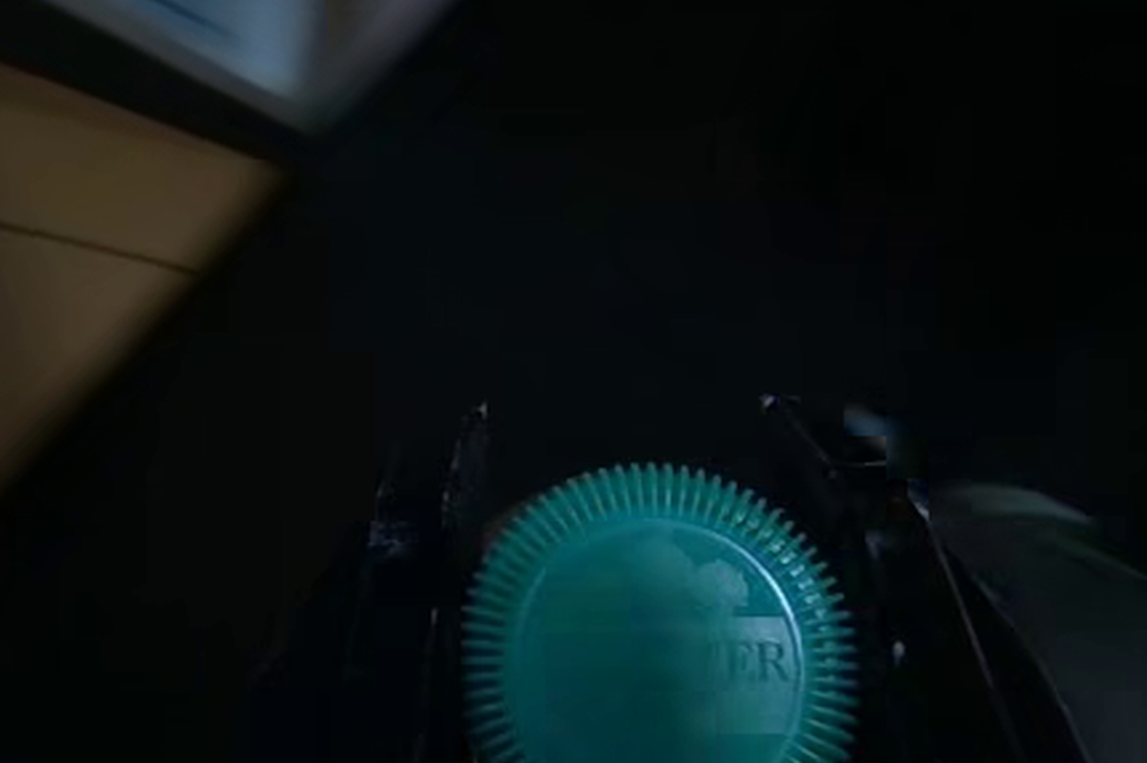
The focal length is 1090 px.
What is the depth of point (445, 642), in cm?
7.5
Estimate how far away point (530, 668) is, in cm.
7.5
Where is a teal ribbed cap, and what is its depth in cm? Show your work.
Pixel: (658, 676)
Endpoints: (467, 669), (855, 687)
Size in the image = sqrt((855 - 467)^2 + (687 - 669)^2) = 388 px
Actual size ≈ 2.7 cm
Depth = focal length * actual size / size in the image = 1090 * 2.7 / 388 = 7.6 cm
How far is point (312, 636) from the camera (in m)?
0.074
